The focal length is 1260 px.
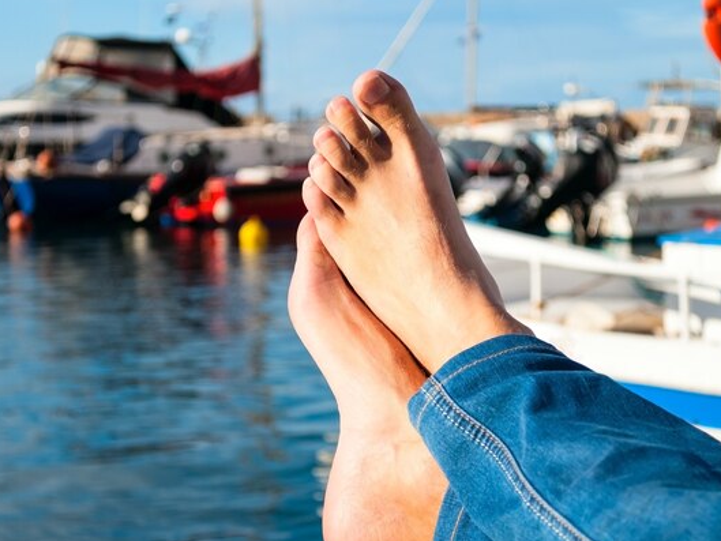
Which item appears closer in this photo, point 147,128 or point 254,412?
point 254,412

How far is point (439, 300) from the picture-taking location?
203cm

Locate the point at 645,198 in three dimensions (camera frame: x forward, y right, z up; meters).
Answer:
(17.32, 3.92, 0.99)

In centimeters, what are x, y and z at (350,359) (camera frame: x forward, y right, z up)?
(226, -2, -16)

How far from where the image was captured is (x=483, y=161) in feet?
83.7

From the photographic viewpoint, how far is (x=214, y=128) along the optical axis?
29.4m

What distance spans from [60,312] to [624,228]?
9.10m

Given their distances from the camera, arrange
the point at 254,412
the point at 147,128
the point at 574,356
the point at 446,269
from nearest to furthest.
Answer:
the point at 446,269 < the point at 574,356 < the point at 254,412 < the point at 147,128

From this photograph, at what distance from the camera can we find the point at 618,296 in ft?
20.4

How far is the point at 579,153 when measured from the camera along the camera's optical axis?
57.6ft

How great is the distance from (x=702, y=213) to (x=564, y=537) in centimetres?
1634

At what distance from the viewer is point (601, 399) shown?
1.50 metres

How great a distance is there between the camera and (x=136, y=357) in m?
8.15

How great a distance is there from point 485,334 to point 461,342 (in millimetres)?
62

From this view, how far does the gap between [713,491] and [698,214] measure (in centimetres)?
1646

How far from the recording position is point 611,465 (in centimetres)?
137

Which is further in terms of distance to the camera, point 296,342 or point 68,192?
point 68,192

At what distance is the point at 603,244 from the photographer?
57.5ft

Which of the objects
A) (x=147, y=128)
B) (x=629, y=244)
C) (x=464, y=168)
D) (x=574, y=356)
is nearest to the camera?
(x=574, y=356)

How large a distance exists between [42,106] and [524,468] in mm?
26391

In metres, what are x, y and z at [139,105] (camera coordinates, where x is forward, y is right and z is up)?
(28.20, -4.92, 3.68)

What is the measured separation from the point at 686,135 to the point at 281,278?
12.1 m

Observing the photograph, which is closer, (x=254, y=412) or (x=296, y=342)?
(x=254, y=412)
